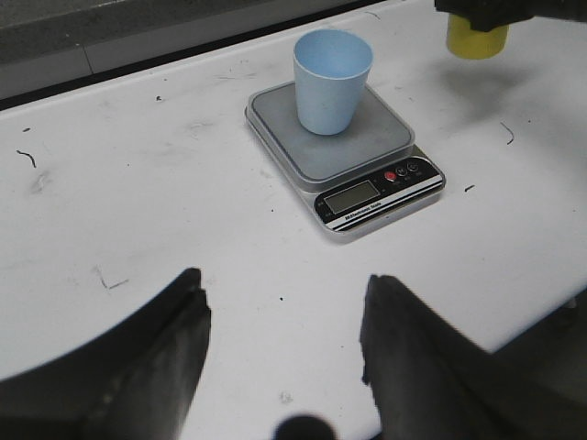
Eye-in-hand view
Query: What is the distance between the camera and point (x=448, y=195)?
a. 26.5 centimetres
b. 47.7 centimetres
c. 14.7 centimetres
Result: b
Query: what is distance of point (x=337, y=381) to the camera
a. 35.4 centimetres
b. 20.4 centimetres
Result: a
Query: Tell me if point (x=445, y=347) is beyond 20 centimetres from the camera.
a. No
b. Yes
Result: a
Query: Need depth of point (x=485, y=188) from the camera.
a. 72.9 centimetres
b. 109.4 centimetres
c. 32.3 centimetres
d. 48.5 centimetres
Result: d
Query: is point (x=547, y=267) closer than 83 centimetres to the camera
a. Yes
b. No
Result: a
